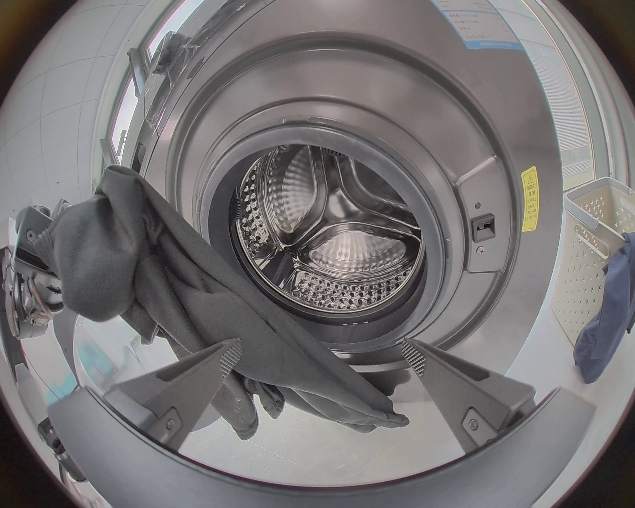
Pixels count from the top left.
depth of the point at (356, 360) (cm)	28.0
the point at (419, 176) depth value (cm)	11.0
farther object (the point at (305, 267) | the point at (436, 247))	point at (305, 267)
